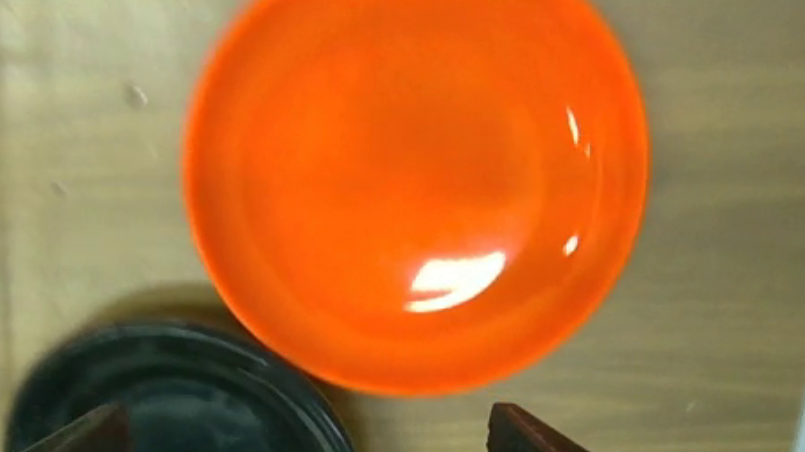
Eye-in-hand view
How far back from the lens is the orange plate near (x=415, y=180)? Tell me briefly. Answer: Around 242 mm.
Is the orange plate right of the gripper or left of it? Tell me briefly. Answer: Right!
